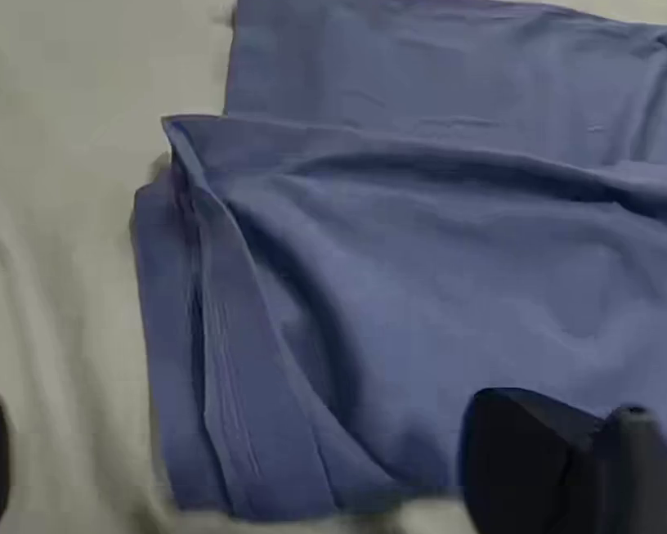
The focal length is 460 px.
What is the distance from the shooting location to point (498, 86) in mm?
250

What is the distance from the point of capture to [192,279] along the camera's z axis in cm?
16.0

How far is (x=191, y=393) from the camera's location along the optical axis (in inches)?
5.55

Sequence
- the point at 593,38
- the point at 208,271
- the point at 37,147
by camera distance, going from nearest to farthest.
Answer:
the point at 208,271
the point at 37,147
the point at 593,38

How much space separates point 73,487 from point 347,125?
7.47 inches

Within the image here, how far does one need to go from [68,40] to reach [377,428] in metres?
0.300

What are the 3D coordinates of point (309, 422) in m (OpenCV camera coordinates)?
(-0.006, 0.047, 0.137)

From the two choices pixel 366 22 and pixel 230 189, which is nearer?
pixel 230 189

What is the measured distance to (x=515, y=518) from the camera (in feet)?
0.287

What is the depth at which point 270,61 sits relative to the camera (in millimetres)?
246

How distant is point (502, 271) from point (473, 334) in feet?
0.104

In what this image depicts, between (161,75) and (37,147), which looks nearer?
(37,147)

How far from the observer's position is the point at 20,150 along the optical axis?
19.1cm

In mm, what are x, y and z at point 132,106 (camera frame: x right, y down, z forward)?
(-105, -83, 218)

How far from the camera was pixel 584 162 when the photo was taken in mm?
217

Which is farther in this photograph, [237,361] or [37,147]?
[37,147]

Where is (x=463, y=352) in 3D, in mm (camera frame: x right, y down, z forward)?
(46, 30, 160)

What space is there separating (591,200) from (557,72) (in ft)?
0.362

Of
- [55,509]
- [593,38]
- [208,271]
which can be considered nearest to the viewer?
[55,509]

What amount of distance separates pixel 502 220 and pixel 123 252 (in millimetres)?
155

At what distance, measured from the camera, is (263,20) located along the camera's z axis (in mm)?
269

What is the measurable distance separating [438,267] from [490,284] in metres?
0.022

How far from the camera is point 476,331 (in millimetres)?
165
